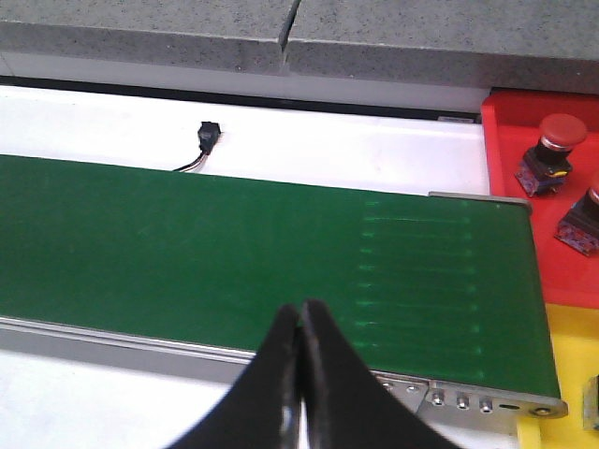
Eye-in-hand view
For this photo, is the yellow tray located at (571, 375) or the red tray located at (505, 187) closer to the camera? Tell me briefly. That would be the yellow tray.
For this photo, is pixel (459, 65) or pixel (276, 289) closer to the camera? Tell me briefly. That would be pixel (276, 289).
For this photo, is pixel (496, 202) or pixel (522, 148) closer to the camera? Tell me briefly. That would be pixel (496, 202).
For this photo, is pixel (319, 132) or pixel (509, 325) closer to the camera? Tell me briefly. That would be pixel (509, 325).
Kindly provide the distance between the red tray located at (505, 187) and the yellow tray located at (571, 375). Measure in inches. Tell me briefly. My estimate is 7.2 inches.
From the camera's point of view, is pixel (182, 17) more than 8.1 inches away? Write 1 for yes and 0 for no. 1
